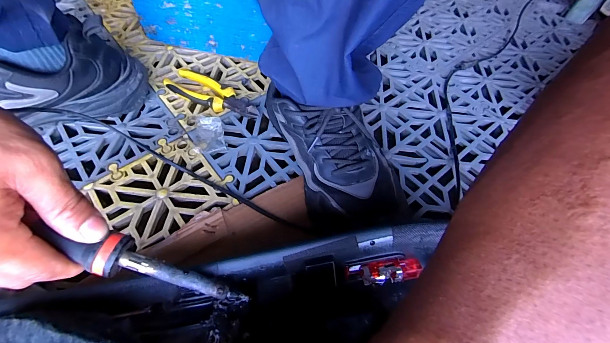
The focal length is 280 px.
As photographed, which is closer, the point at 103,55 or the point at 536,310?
the point at 536,310

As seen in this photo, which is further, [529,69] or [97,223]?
[529,69]

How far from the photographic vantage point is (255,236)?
0.31 metres

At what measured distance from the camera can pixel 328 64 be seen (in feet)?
0.73

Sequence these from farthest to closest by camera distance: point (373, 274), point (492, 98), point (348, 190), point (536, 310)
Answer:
point (492, 98) → point (348, 190) → point (373, 274) → point (536, 310)

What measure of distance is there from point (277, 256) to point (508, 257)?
162mm

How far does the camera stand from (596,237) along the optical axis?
0.08 meters

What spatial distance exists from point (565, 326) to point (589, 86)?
7.5 cm

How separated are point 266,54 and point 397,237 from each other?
0.686 ft

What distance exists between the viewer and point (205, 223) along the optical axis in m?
0.31

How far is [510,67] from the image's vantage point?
51.5 cm

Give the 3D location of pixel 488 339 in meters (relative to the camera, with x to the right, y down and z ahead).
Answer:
(0.058, 0.053, 0.088)

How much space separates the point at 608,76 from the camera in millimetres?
89

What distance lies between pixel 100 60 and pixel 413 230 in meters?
0.42

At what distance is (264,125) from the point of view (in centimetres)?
41.9

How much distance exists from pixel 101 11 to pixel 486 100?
0.74 metres

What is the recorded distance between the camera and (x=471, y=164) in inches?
15.70

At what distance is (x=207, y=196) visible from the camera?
347mm

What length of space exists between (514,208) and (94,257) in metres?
0.23

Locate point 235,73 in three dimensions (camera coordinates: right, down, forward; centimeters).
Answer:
(-11.7, -16.5, 47.2)

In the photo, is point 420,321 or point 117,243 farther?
point 117,243

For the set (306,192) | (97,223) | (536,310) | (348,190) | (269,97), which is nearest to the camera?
(536,310)

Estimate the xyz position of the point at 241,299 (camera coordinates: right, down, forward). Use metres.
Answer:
(-0.049, 0.098, 0.215)
